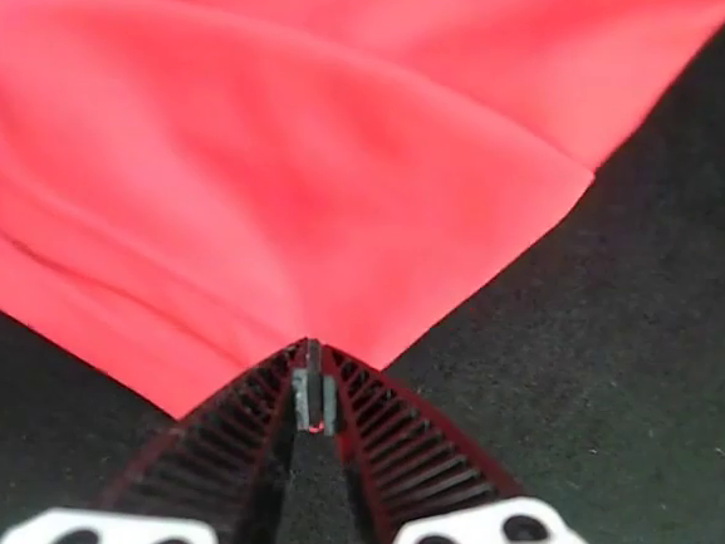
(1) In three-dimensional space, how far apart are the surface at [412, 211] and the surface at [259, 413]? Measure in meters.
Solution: 0.066 m
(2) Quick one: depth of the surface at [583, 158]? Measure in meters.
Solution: 0.144 m
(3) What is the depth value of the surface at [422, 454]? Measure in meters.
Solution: 0.094 m
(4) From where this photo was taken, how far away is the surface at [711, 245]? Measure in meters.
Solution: 0.153 m
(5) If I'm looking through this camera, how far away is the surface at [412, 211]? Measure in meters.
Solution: 0.145 m
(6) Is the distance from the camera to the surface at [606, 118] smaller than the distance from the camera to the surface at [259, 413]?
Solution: No
